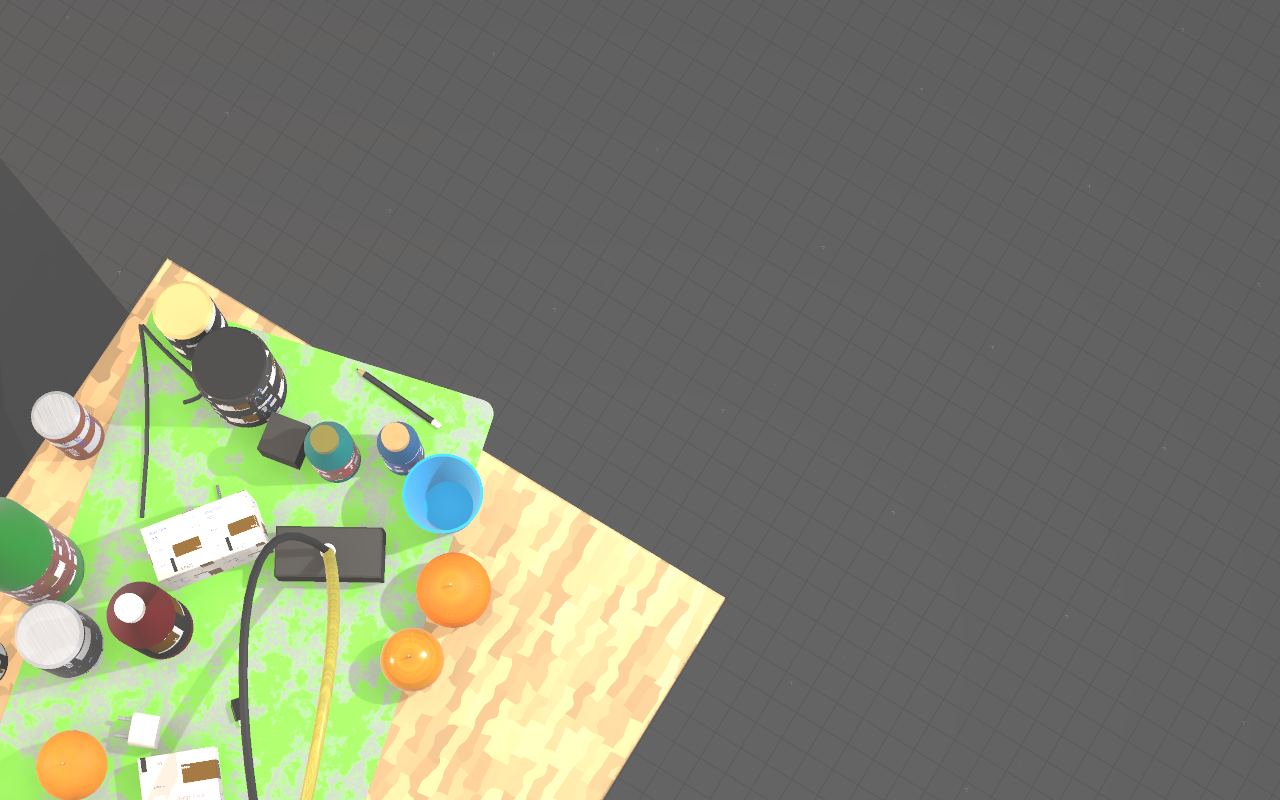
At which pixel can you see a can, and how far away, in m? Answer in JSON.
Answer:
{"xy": [186, 315], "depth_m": 2.692}

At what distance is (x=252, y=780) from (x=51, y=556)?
393 millimetres

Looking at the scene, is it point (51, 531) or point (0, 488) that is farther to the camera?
point (0, 488)

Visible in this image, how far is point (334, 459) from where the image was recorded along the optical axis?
2682 millimetres

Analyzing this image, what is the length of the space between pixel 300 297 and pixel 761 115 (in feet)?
2.529

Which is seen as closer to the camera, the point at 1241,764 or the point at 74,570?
the point at 74,570

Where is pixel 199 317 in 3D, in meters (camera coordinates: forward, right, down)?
(2.692, -0.481, -0.090)

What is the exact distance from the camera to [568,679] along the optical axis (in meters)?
2.735

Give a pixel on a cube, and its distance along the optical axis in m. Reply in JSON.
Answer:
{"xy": [284, 440], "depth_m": 2.742}

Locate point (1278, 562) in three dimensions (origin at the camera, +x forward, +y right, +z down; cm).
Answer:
(371.7, 96.2, 24.5)

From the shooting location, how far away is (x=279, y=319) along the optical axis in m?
3.788

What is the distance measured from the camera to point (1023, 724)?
12.027 ft

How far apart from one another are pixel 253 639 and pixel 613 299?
1200 mm

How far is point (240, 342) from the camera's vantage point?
266.2cm

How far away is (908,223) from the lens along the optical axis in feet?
12.543

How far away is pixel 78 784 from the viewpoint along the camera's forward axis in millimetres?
2648

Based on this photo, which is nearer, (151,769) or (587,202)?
(151,769)

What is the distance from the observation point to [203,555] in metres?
2.679

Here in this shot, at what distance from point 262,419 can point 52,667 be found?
1.179ft
